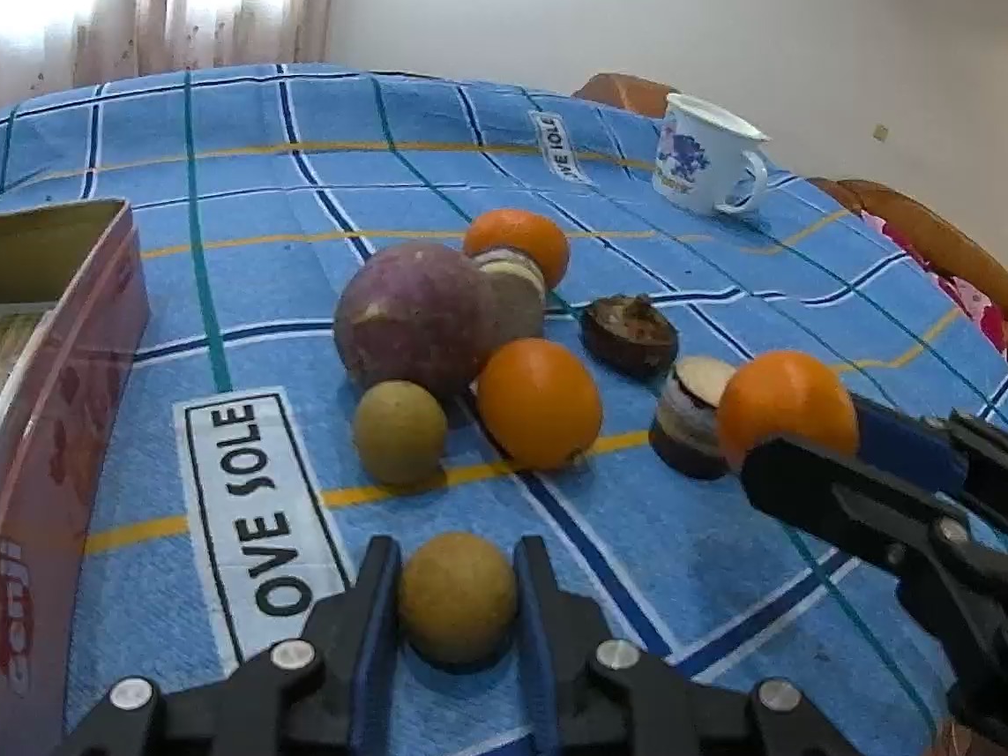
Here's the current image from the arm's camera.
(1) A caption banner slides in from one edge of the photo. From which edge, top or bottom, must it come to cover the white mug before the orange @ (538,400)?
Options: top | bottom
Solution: top
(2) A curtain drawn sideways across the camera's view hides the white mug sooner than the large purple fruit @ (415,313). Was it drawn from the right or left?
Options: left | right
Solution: right
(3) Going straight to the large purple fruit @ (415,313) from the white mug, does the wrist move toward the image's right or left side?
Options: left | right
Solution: left
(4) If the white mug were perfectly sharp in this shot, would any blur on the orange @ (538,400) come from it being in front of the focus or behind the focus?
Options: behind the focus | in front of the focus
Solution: in front of the focus
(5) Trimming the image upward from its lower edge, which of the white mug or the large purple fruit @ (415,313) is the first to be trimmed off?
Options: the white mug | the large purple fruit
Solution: the large purple fruit
